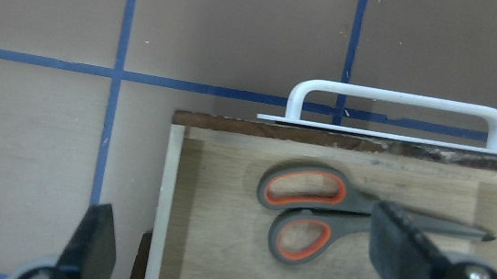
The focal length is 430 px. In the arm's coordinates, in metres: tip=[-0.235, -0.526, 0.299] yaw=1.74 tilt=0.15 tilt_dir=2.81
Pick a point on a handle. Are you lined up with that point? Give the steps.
Handle: pixel (297, 96)
Going straight down, the gripper lands at: (217, 145)
Gap right in the picture ≈ 0.056 m
Gap up in the picture ≈ 0.033 m
Picture right, in the arm's axes = (cos(yaw), sin(yaw)) = (cos(1.74), sin(1.74)) = (-0.168, 0.986)
Picture up, in the arm's axes = (-sin(yaw), cos(yaw)) = (-0.986, -0.168)
Move = gap right × picture right + gap up × picture up = 0.056 × (-0.168, 0.986) + 0.033 × (-0.986, -0.168) = (-0.042, 0.050) m
Goal = tip + move = (-0.235, -0.526) + (-0.042, 0.050) = (-0.277, -0.476) m
Distance to move = √((-0.042)² + 0.050²) = 0.065 m
Lined up (within 0.02 m)? 0.065 ≥ 0.02, so no
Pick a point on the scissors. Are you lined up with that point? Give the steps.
Scissors: pixel (327, 207)
Going straight down, the gripper lands at: (217, 145)
Gap right in the picture ≈ 0.087 m
Gap up in the picture ≈ -0.056 m
Picture right, in the arm's axes = (cos(yaw), sin(yaw)) = (cos(1.74), sin(1.74)) = (-0.168, 0.986)
Picture up, in the arm's axes = (-sin(yaw), cos(yaw)) = (-0.986, -0.168)
Move = gap right × picture right + gap up × picture up = 0.087 × (-0.168, 0.986) + (-0.056) × (-0.986, -0.168) = (0.041, 0.095) m
Goal = tip + move = (-0.235, -0.526) + (0.041, 0.095) = (-0.194, -0.431) m
Distance to move = √(0.041² + 0.095²) = 0.103 m
Lined up (within 0.02 m)? 0.103 ≥ 0.02, so no
